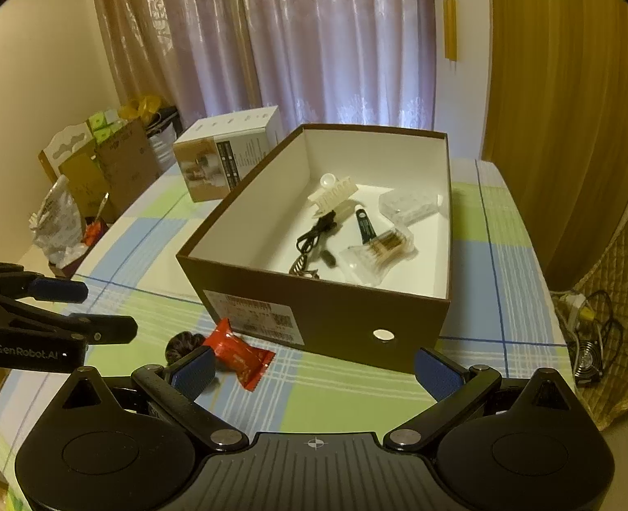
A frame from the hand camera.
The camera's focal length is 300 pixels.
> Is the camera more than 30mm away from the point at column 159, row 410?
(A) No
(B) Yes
(B) Yes
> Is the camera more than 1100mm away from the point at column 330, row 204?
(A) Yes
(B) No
(B) No
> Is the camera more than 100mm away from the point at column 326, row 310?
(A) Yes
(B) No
(A) Yes
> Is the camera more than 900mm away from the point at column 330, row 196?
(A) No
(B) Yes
(A) No
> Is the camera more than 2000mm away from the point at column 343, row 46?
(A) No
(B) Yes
(A) No
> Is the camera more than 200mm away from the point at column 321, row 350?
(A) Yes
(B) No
(A) Yes
